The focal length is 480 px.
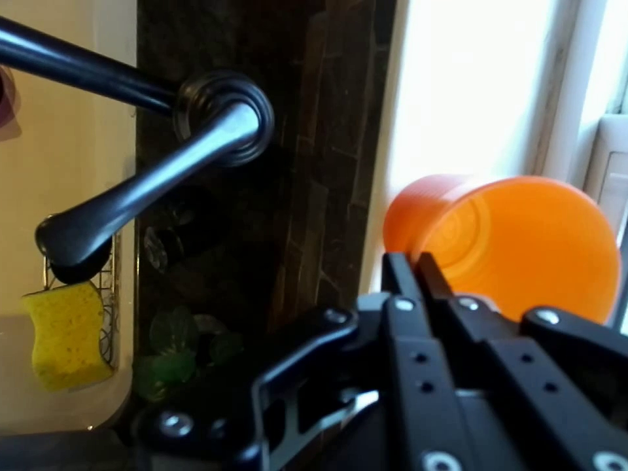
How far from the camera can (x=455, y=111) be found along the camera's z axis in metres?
0.243

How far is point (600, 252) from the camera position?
0.179 m

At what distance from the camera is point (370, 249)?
255 millimetres

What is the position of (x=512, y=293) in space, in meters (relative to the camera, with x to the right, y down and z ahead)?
(0.086, 0.025, 0.207)

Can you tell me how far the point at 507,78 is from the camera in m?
0.248

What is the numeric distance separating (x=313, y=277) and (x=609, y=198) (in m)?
0.228

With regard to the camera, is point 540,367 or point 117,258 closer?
point 540,367

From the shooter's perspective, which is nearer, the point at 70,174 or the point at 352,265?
the point at 352,265

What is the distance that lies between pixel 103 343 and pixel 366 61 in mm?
434

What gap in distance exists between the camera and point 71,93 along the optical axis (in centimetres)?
61.5

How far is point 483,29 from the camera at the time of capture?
235mm

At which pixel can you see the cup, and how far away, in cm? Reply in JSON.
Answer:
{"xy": [532, 241], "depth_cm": 19.9}

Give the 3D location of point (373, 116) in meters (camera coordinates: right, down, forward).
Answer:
(0.037, -0.075, 0.299)

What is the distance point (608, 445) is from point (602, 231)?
126 millimetres

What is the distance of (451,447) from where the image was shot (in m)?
0.071

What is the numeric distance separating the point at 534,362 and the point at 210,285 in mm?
447

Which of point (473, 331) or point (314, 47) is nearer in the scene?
point (473, 331)

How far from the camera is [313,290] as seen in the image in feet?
1.326
